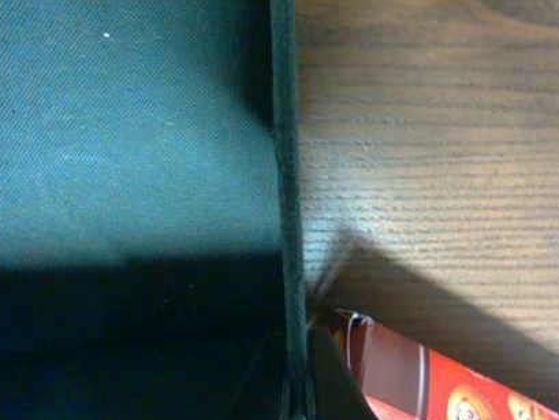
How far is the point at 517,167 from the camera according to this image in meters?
0.141

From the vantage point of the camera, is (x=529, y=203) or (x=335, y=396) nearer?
(x=335, y=396)

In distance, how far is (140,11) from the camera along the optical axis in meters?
0.117

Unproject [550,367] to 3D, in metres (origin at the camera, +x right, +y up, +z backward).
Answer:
(0.106, -0.061, -0.170)

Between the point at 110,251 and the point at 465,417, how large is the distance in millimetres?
119

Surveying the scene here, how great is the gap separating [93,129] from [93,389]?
0.077 m

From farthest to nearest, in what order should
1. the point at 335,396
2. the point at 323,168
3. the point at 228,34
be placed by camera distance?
the point at 323,168, the point at 228,34, the point at 335,396

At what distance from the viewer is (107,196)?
0.444 feet

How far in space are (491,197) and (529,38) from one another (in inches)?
1.96

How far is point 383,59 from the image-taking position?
128mm

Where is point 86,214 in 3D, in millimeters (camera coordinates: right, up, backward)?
(-59, -1, -137)

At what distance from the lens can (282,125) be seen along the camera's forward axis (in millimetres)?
126

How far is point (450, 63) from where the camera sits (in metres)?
0.129

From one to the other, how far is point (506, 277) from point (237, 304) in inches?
3.75

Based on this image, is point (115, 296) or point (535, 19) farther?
point (115, 296)

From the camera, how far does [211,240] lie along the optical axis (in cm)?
14.1

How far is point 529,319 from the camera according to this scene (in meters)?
0.162

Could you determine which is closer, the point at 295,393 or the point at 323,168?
the point at 295,393

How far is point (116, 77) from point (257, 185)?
50 millimetres

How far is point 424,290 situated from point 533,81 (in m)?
0.077

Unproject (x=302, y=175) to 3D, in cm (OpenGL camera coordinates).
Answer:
(0.7, 1.1, -14.0)

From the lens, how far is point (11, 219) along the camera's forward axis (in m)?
0.137

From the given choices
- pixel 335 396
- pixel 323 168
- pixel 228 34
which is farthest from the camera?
pixel 323 168
